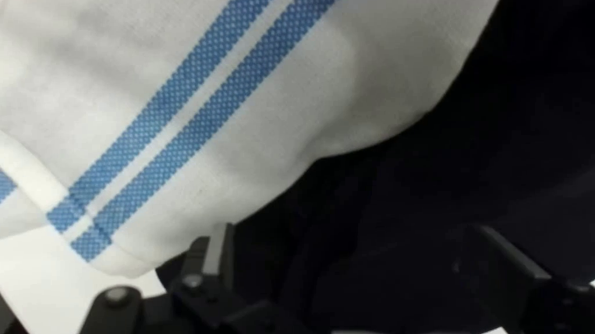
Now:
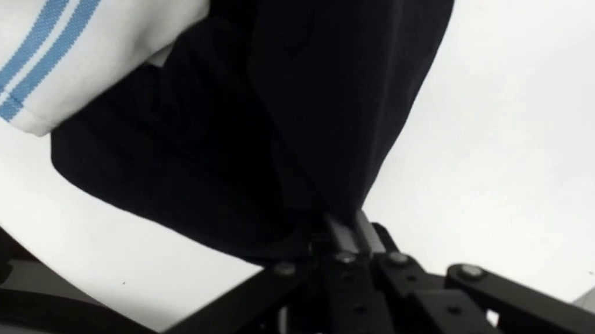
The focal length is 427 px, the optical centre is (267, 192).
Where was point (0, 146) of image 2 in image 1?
[66, 255]
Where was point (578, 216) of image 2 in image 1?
out of view
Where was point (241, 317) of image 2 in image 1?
on the gripper
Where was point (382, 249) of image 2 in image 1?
on the gripper
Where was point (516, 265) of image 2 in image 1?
out of view
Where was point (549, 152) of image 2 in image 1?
out of view
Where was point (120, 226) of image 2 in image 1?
out of view
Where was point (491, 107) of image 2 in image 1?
out of view
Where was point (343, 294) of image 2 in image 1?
on the gripper
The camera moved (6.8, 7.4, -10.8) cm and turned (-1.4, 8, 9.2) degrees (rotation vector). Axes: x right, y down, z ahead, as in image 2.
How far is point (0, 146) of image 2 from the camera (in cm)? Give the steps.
Match in image 1: (66, 255)
Lens distortion: small
Corrected for the turn = (66, 255) rotated by (1.4, -8, -9.2) degrees = (2, 288)
Disparity in y = 288 - 146 = 142 px
Pixels from centre = 288 - 192 = 96 px
Depth = (focal length * move down - pixels from centre * move ahead) / disparity = (427 * 7.4 - 96 * (-10.8)) / 142 = (3159.8 - (-1036.8)) / 142 = 4196.6 / 142 = 29.6 cm
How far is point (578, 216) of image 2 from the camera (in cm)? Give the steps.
Match in image 1: out of view, so can't triangulate
Depth ~ 46.4 cm
